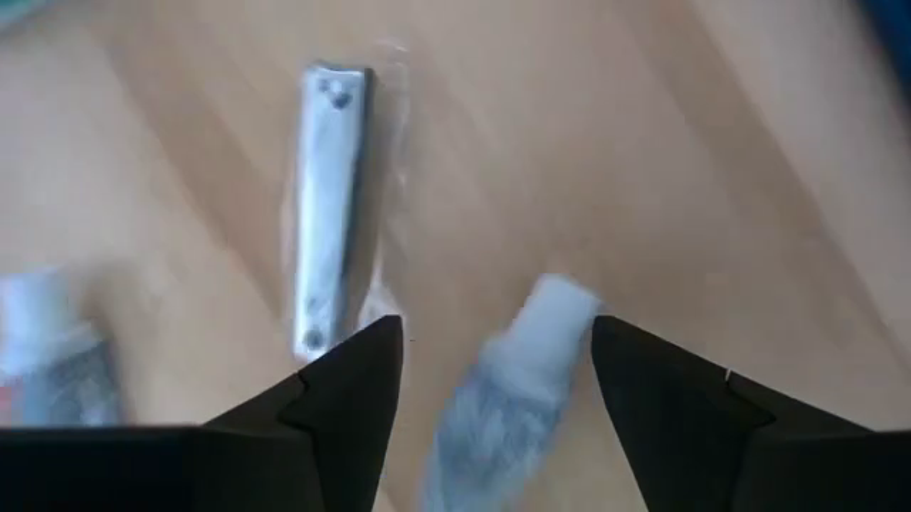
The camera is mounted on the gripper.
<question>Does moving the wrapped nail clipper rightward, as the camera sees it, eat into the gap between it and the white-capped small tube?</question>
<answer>Yes.</answer>
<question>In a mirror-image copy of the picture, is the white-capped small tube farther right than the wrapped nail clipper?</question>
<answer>No.</answer>
